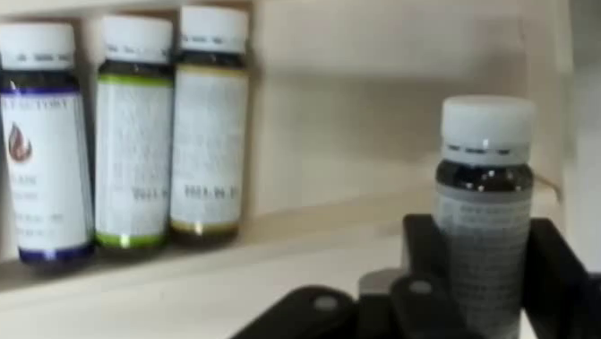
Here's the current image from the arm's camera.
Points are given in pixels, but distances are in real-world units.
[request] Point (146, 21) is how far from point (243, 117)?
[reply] About 4 centimetres, straight-line.
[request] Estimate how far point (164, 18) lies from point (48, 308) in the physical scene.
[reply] Best guess: 11 centimetres.
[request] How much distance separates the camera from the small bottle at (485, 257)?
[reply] 15 centimetres from the camera.
